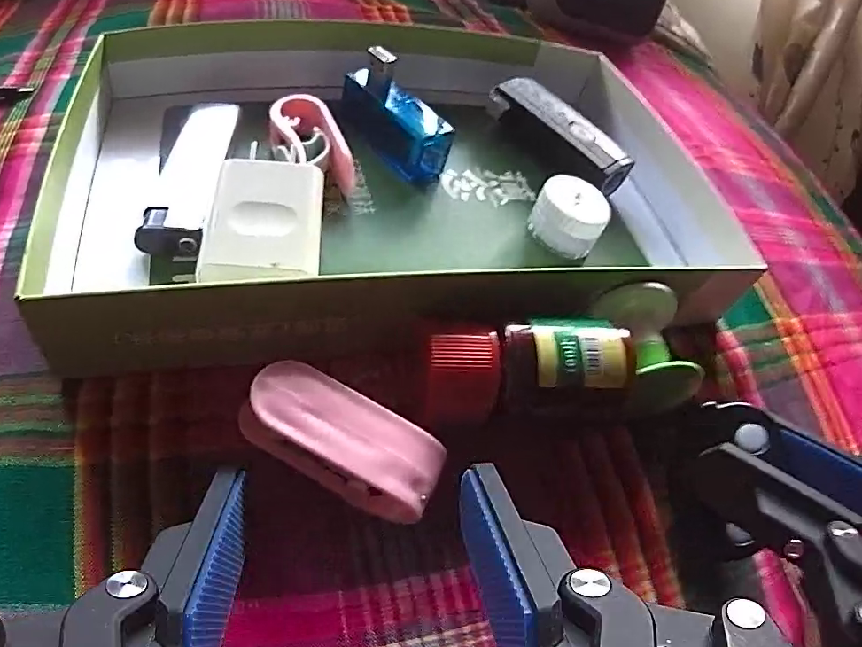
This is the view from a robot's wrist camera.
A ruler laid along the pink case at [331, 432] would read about 46 millimeters.
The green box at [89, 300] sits 111 millimeters from the camera.
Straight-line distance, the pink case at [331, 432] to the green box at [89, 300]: 61 millimeters.
